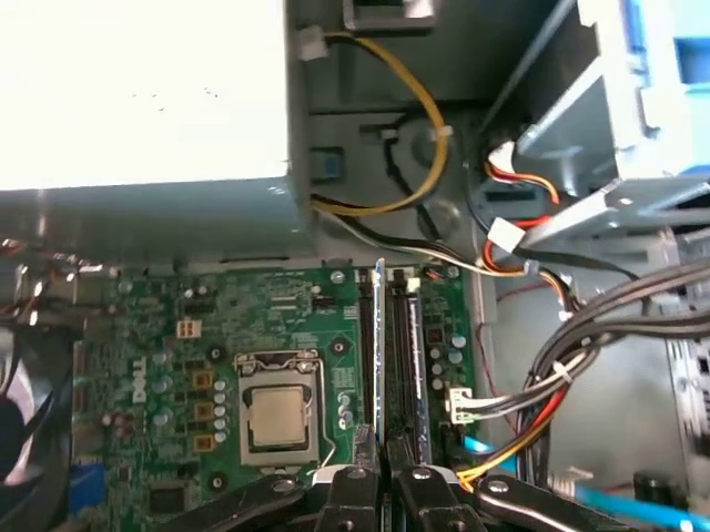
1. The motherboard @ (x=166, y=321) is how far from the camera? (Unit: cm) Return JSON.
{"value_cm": 26.9}
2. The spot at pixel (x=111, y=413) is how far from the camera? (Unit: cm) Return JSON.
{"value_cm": 26.1}
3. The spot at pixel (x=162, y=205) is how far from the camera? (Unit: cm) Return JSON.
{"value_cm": 16.2}
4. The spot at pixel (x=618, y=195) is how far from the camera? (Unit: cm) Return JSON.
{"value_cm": 15.1}
